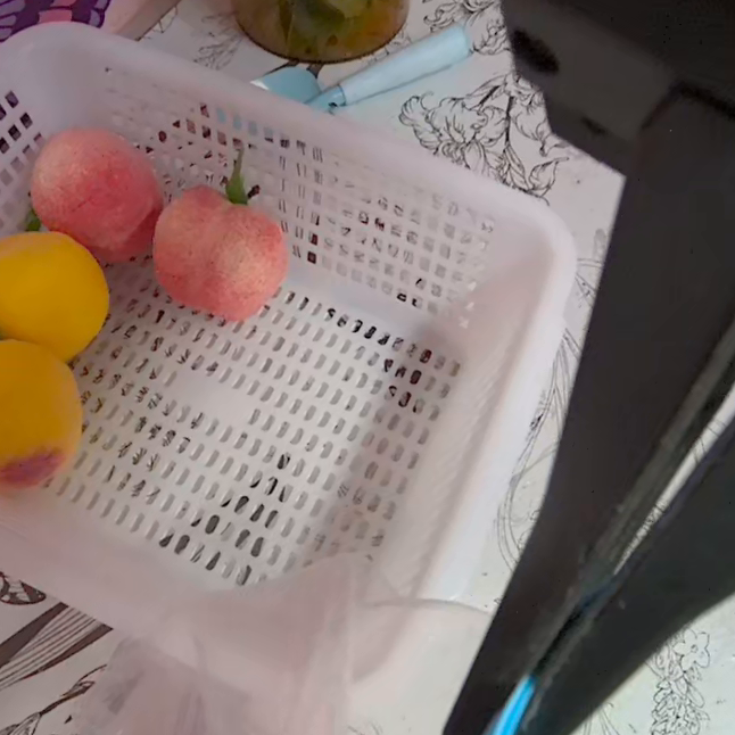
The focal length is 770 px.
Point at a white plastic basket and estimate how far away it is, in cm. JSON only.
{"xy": [299, 435], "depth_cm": 45.4}
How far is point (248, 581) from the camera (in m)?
0.41
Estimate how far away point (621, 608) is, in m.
0.09
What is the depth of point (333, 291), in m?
0.49
